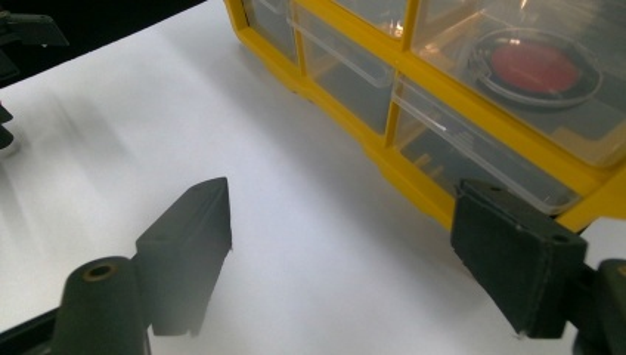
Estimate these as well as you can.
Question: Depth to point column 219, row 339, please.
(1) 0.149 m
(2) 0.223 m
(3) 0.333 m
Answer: (2)

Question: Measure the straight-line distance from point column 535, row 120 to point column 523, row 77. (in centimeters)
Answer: 2.1 cm

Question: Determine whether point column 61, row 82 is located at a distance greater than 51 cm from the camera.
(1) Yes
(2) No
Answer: (2)

